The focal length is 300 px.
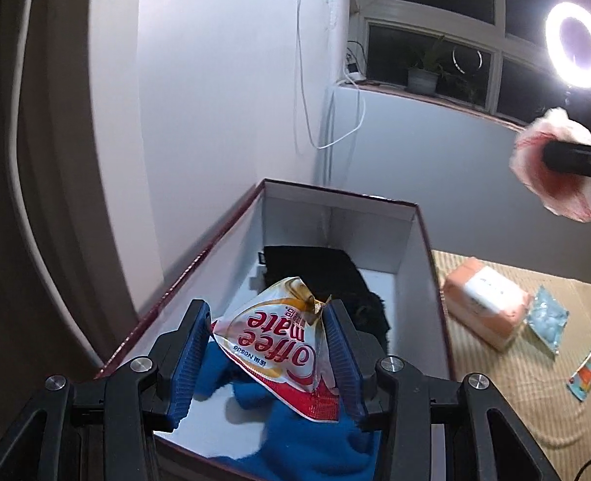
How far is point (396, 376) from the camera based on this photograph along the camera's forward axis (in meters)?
0.07

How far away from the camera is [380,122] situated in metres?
0.68

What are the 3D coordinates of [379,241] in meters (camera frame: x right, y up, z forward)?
(0.104, -0.002, 0.361)

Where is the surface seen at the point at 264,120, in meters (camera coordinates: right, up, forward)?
(-0.035, 0.139, 0.330)

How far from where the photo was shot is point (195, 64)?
17.8 cm

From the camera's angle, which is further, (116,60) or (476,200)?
(476,200)

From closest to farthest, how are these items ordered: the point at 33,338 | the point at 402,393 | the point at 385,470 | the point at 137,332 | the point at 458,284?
the point at 385,470
the point at 402,393
the point at 137,332
the point at 33,338
the point at 458,284

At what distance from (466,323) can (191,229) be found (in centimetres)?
30.9

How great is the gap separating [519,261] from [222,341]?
0.94m

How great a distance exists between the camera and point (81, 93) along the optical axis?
0.10 m

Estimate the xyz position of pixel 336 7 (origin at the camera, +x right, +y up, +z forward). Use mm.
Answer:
(115, 562, 569)

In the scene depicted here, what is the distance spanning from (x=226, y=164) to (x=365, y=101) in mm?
529

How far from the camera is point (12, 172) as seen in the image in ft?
0.29

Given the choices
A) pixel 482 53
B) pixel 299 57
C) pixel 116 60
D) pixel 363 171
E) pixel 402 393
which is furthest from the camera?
pixel 482 53

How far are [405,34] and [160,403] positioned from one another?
1.53 meters

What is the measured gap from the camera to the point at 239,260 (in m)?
0.32

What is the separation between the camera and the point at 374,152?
0.71 meters

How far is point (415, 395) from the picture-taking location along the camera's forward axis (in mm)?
65

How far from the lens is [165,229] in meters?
0.20

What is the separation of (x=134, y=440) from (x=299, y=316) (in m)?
0.08

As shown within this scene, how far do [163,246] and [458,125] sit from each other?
2.316 feet

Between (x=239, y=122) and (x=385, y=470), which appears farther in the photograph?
(x=239, y=122)

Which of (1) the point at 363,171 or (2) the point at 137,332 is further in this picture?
(1) the point at 363,171
